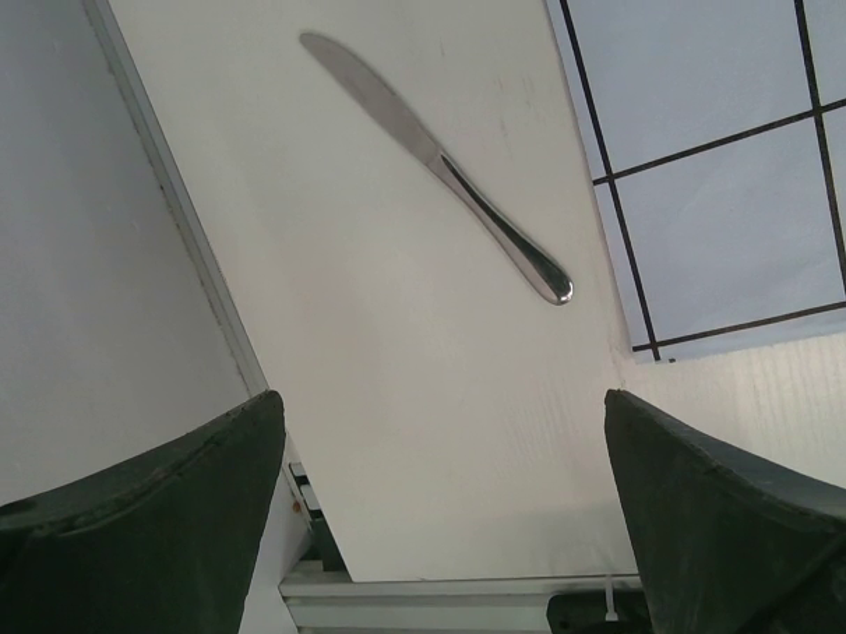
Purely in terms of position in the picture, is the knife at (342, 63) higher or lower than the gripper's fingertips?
higher
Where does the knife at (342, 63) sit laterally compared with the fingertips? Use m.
0.051m to the left
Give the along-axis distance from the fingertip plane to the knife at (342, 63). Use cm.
20.0cm
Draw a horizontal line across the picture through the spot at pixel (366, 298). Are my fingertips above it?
no
